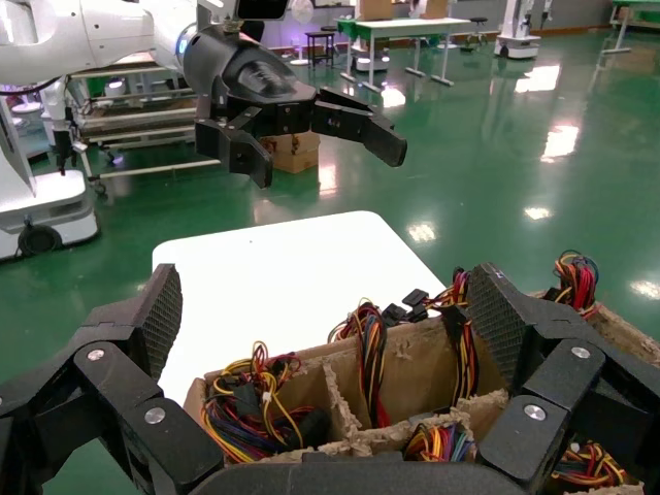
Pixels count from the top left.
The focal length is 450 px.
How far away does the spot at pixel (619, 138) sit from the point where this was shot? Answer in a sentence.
The camera sees the spot at pixel (619, 138) at a depth of 345.7 centimeters.
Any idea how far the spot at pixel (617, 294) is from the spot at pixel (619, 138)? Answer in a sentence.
The spot at pixel (617, 294) and the spot at pixel (619, 138) are 202.6 centimeters apart.
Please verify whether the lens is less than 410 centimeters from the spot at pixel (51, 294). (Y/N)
Y.
